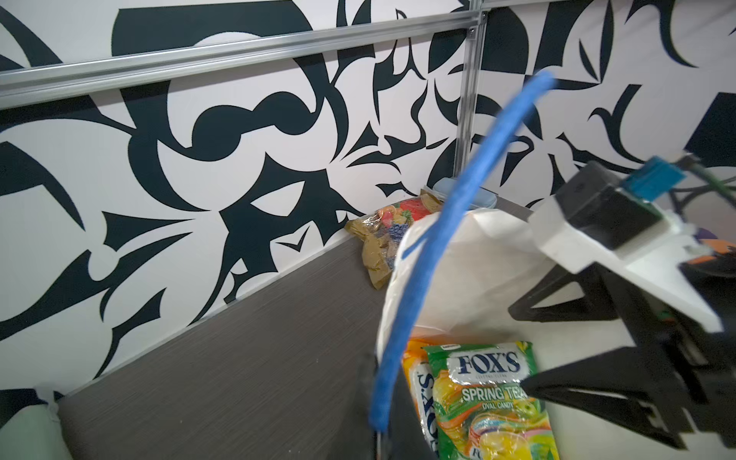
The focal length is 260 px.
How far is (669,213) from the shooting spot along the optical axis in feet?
0.42

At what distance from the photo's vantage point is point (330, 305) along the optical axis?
0.51 metres

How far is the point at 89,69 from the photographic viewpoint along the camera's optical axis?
0.30 metres

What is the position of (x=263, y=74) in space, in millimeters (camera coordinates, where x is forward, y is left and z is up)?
(443, 196, 235)

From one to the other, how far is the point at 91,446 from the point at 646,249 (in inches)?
25.48

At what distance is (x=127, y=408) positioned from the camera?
1.299ft

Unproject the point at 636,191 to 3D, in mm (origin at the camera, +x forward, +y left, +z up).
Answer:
(126, -127, 13)

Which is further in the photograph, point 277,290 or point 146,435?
point 277,290

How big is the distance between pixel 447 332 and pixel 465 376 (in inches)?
2.01

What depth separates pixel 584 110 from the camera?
58.0 cm

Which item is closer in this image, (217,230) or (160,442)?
(160,442)

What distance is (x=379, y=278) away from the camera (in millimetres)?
528

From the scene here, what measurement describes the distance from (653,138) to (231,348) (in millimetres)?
888

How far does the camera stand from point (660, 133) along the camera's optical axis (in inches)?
19.63

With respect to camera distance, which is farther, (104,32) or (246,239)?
(246,239)

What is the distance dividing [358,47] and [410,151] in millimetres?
291

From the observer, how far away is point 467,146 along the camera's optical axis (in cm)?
84.7
